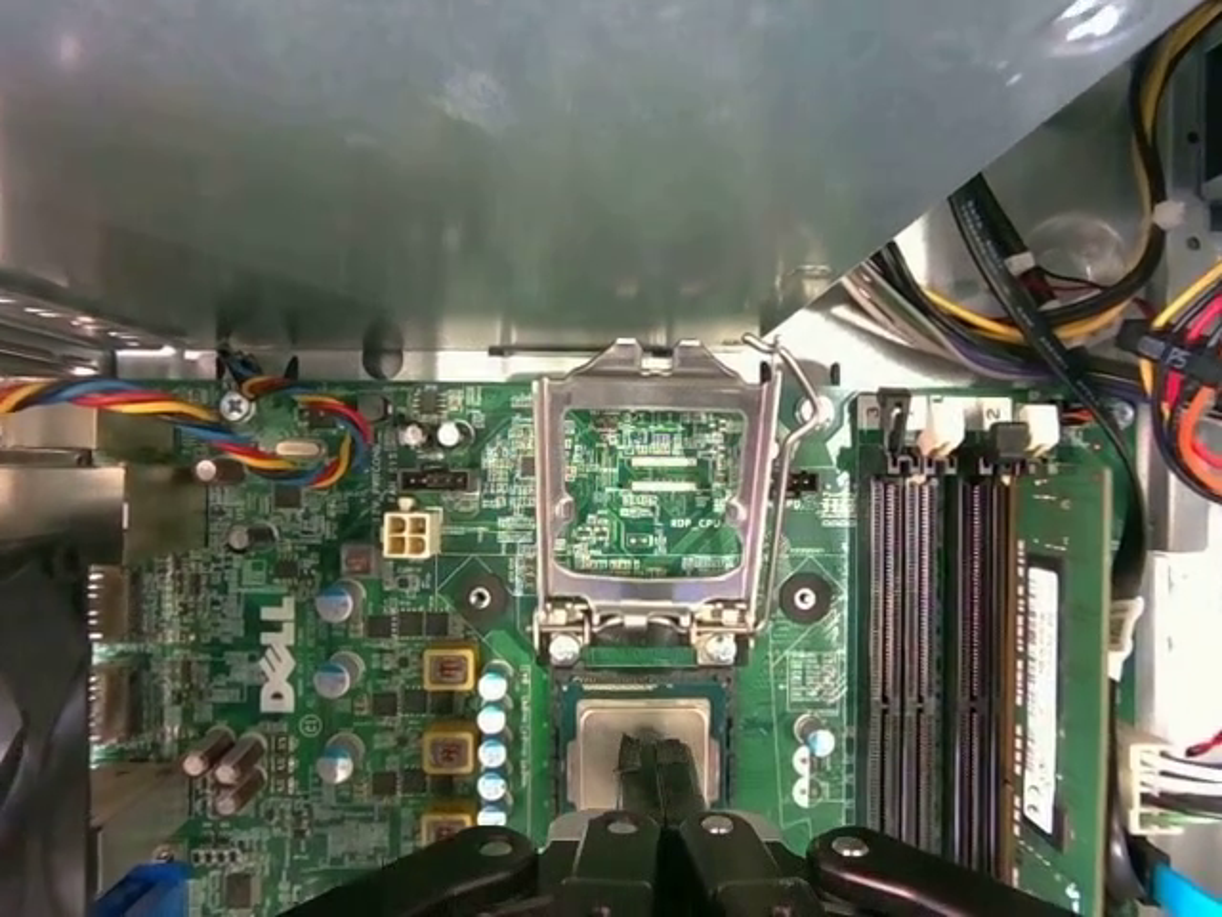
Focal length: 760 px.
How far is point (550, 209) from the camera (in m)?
0.08
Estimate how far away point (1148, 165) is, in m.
0.17
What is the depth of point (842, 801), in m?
0.18
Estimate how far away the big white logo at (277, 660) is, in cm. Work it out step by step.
Real size ≈ 2.5 cm
Endpoints: (277, 606), (277, 713)
Apparent size = 713 − 606 = 107 px
Depth = focal length × real size / apparent size = 760 × 2.5 / 107 = 17.8 cm
